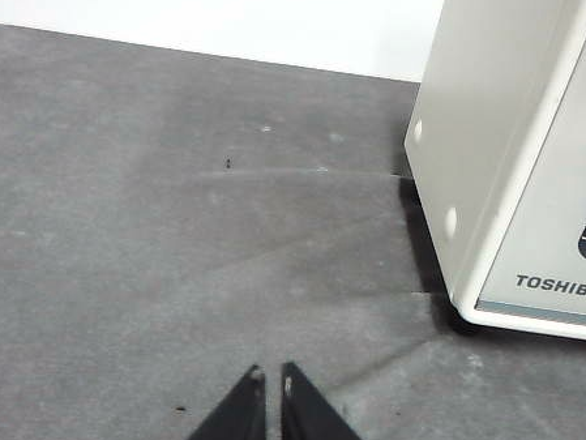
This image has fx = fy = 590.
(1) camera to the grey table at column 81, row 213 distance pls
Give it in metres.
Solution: 0.376 m
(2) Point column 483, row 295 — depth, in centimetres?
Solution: 29.2 cm
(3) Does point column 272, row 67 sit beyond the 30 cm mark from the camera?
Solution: yes
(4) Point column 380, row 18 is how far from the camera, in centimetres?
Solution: 67.9 cm
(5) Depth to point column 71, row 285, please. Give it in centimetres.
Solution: 31.5 cm
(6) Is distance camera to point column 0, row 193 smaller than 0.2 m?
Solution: no
